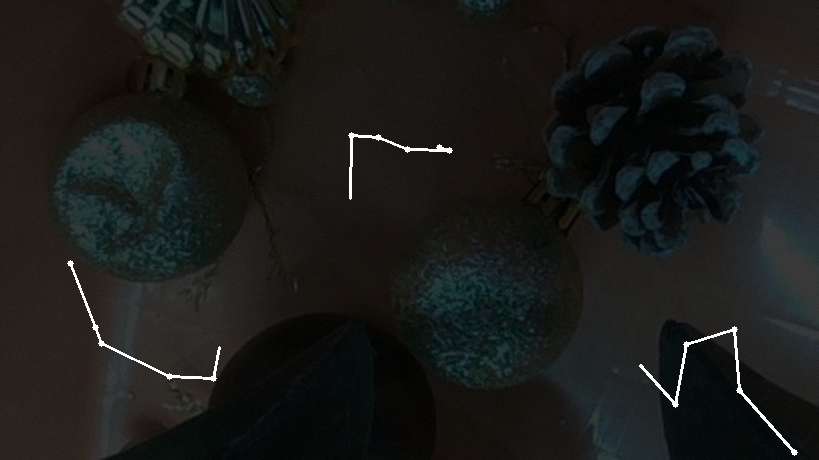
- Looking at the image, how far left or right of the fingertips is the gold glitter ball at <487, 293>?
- left 0.4 centimeters
